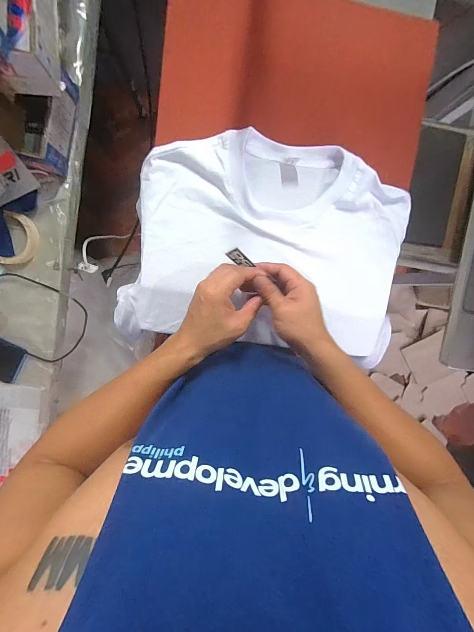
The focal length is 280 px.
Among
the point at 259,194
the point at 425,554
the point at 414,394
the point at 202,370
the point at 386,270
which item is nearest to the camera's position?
the point at 425,554

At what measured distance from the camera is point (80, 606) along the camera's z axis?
0.138 meters

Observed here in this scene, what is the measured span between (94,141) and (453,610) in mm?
1541

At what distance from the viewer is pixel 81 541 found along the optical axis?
165mm

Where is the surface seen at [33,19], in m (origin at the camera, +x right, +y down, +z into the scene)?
(-0.268, -0.391, 0.370)

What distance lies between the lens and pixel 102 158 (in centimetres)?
123.7

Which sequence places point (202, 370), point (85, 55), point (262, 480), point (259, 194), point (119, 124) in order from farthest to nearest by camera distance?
1. point (119, 124)
2. point (85, 55)
3. point (259, 194)
4. point (202, 370)
5. point (262, 480)

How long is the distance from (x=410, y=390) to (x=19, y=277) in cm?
180.5

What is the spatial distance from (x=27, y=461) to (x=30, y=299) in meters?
0.365

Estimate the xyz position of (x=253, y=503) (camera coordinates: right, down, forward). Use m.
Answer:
(0.011, 0.127, 0.190)

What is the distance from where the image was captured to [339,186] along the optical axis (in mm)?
438

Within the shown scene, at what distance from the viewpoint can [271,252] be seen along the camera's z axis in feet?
1.491

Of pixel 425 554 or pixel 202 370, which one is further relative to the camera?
pixel 202 370

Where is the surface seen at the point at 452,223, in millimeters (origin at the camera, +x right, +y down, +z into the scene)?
(443, -190, 579)

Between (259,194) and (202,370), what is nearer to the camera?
(202,370)

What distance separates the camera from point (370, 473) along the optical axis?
211mm

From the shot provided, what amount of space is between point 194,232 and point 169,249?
0.155ft

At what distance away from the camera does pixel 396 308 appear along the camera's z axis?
1.485 metres

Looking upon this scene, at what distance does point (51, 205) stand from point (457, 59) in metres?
1.127

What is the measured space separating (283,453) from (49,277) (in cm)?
55.5

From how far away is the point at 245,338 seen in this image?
18.88 inches

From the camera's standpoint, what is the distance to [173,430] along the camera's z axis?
0.245 meters

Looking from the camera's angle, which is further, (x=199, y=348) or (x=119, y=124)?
(x=119, y=124)
